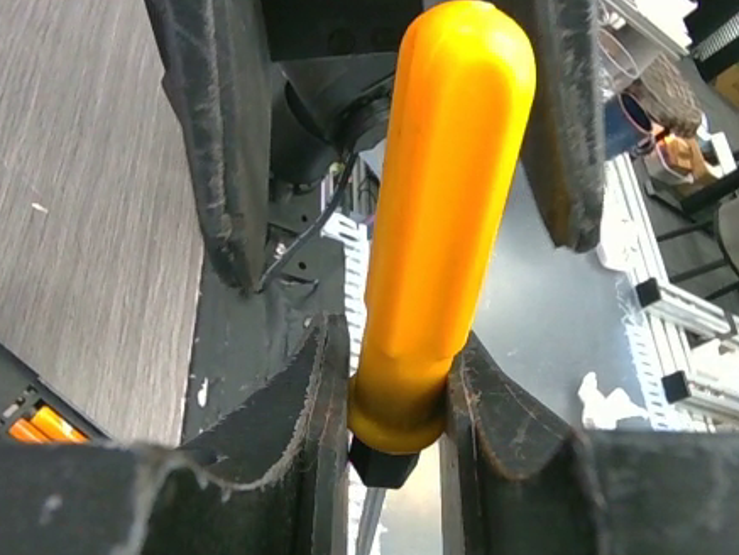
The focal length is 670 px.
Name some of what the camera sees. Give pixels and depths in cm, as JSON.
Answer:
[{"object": "screwdriver", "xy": [442, 192], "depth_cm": 8.5}]

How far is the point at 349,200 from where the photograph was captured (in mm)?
529

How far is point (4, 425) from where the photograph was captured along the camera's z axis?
0.31m

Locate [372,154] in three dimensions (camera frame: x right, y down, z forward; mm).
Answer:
(3, -105, 564)

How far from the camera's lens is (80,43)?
1.455 ft

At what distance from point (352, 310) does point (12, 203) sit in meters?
0.22

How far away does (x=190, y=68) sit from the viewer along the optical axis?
93 mm

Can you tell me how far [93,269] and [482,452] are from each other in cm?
34.9

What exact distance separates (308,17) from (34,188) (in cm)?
28.8

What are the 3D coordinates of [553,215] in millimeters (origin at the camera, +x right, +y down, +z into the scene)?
(28, -9, 98)

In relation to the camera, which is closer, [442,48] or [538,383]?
[442,48]

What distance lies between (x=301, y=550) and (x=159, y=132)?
0.42 m

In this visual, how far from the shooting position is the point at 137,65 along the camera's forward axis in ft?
1.52

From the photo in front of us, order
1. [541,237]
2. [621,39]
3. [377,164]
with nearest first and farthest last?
[377,164] < [541,237] < [621,39]

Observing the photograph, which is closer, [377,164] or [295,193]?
[295,193]

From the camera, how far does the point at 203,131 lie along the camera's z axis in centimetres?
9.2

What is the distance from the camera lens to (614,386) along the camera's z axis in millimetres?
638

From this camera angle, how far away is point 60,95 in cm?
41.7
